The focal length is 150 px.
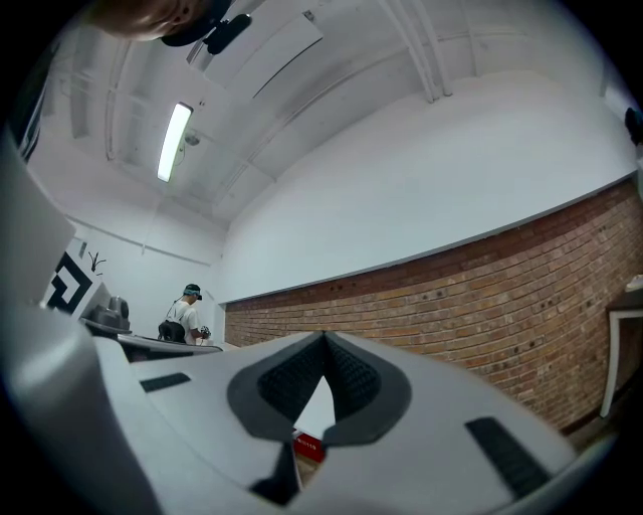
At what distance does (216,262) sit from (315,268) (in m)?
2.712

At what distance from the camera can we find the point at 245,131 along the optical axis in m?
1.524

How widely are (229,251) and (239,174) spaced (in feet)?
4.718

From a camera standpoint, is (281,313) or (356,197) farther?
(281,313)

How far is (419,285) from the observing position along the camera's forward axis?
836 mm

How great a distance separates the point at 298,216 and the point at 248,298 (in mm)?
1232

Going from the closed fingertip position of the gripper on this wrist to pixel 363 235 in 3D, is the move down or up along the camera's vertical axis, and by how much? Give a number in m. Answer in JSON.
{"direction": "up", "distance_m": 0.200}

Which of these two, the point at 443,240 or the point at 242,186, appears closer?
the point at 443,240

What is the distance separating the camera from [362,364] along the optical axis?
6.4 centimetres

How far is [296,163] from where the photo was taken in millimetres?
1987

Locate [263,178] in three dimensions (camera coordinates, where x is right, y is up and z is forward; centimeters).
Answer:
(-98.0, 129.7, 224.6)

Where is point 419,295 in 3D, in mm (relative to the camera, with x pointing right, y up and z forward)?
(582, -229, 819)

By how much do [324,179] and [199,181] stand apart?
2376 millimetres

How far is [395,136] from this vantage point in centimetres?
106.3

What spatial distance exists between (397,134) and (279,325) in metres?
2.166

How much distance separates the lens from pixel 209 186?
224.2cm

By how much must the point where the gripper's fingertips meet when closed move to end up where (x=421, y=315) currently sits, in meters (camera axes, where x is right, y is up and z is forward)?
(0.588, -0.290, 0.672)

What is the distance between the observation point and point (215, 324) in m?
2.333

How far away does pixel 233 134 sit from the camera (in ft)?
5.004

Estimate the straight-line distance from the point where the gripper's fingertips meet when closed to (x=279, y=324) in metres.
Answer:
1.589

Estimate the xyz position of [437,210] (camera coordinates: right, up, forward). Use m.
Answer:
(0.667, 0.273, 0.746)

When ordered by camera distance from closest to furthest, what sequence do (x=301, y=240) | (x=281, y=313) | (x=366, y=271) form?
(x=366, y=271), (x=301, y=240), (x=281, y=313)

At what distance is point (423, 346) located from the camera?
2.339 feet

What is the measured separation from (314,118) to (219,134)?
4.270 ft

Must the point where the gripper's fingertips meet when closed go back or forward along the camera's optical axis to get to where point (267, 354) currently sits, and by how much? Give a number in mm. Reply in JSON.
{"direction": "back", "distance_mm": 40}

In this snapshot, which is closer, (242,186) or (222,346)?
(222,346)

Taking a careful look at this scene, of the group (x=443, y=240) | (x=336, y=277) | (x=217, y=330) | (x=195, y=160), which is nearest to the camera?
(x=443, y=240)
